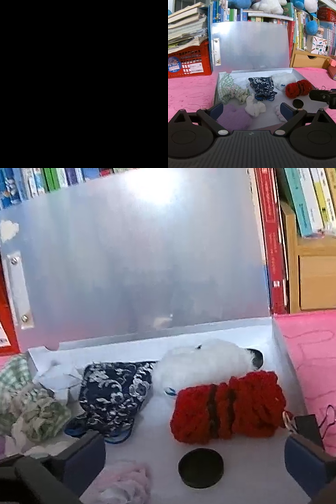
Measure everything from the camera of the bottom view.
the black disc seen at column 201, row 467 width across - 34 mm.
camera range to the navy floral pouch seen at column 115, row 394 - 292 mm.
